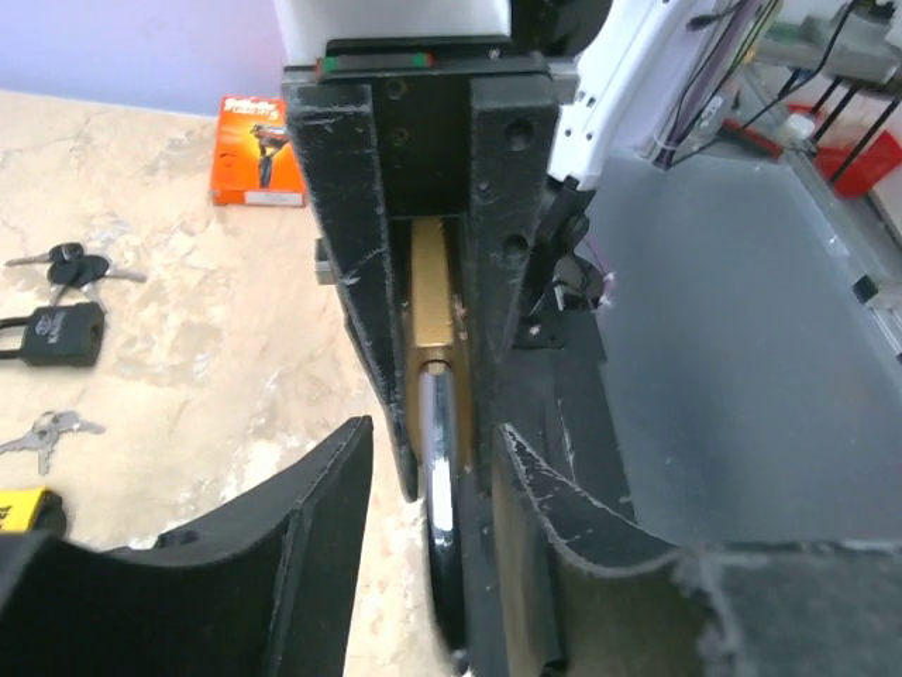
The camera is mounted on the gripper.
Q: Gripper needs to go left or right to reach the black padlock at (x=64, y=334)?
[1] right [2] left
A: 2
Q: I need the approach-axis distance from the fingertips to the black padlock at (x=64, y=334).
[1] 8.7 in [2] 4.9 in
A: 1
